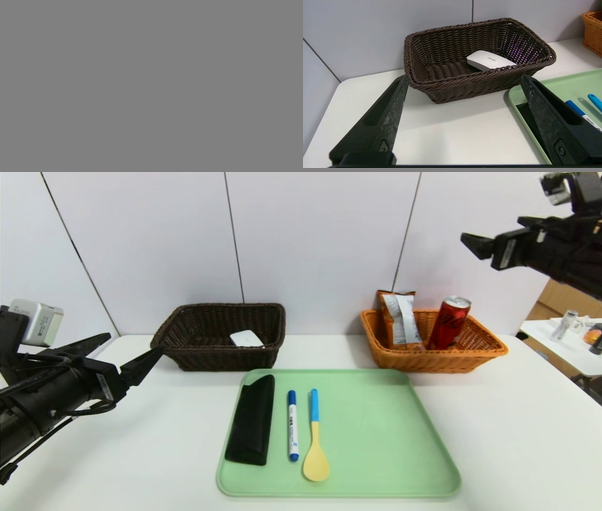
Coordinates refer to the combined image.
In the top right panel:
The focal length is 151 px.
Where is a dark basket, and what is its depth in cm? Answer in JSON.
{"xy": [466, 81], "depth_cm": 26.4}
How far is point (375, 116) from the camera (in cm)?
7.8
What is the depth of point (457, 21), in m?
0.39
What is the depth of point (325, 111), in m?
0.38
